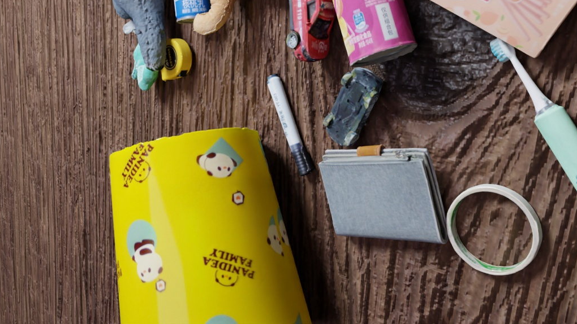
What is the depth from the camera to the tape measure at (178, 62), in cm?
75.0
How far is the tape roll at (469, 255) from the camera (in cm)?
49.3
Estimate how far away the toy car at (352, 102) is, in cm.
56.4
